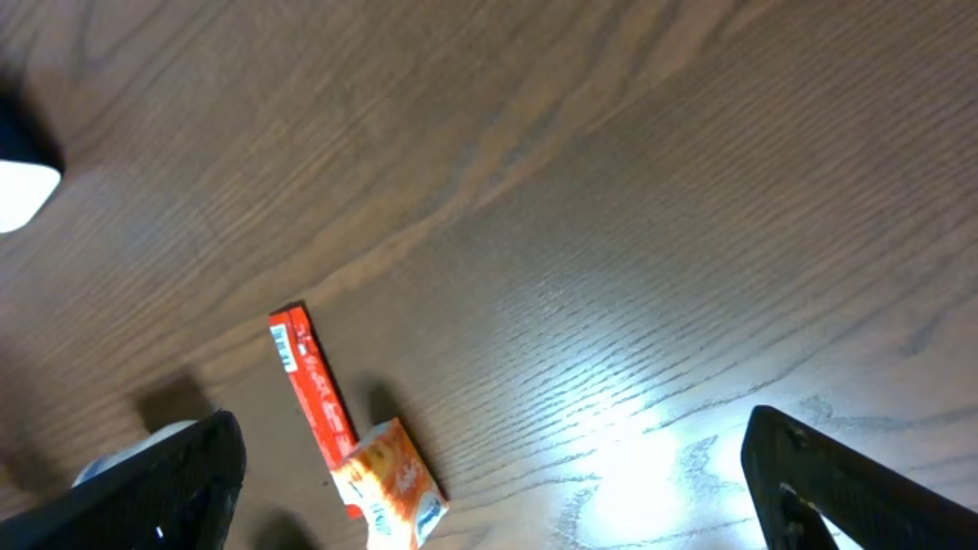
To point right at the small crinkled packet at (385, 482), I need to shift 6.0cm to the left and 16.6cm down.
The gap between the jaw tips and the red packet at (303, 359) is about 27.3cm.
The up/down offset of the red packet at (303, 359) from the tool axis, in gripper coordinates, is 12.3cm down.
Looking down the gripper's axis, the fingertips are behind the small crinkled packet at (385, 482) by 14.5cm.
